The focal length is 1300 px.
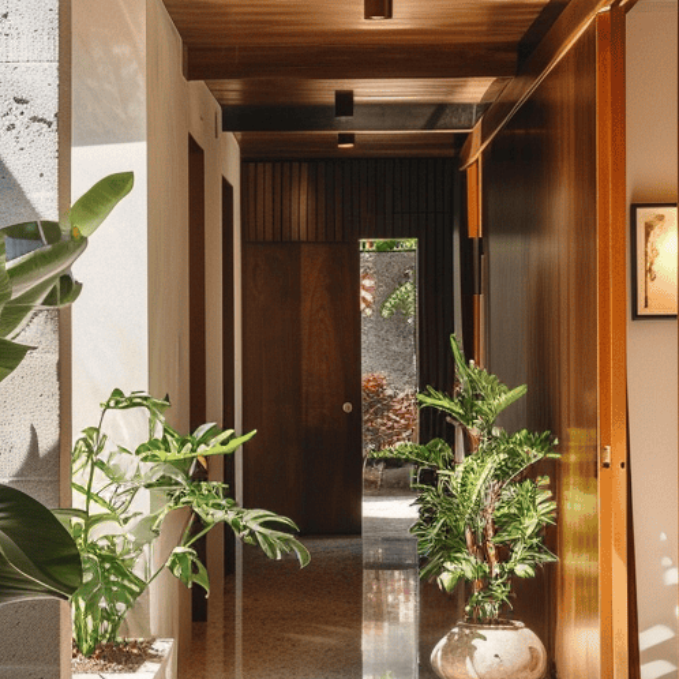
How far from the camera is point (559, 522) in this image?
5203 millimetres

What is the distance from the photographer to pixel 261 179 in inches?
410

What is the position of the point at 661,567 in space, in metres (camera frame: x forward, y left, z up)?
(4.92, -1.21, -0.86)

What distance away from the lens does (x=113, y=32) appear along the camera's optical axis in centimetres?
492

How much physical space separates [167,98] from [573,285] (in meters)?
1.96

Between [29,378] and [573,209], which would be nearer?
[29,378]

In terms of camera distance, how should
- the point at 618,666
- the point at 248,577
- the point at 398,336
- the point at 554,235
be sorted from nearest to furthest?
the point at 618,666 < the point at 554,235 < the point at 248,577 < the point at 398,336

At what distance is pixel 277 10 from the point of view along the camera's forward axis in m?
5.77

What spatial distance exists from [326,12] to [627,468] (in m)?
2.63

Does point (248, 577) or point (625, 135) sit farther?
point (248, 577)

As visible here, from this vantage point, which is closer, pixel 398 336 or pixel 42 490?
pixel 42 490

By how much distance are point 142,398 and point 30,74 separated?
136 cm

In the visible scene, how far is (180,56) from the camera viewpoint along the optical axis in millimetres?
6242

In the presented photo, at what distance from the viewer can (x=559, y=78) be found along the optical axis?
17.2ft

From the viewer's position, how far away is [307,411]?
10289 millimetres

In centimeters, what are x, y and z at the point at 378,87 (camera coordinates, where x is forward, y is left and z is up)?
(778, -23, 149)

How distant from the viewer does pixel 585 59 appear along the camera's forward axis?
467 centimetres

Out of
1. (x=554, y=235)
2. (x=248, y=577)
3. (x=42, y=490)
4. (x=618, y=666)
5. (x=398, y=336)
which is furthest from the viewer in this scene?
(x=398, y=336)

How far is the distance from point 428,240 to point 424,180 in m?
0.48

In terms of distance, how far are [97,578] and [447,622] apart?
11.3 feet

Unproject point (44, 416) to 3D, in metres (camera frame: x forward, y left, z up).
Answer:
(3.19, 0.73, -0.19)

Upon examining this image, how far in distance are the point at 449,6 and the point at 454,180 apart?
421cm

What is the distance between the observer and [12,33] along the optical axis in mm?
3219
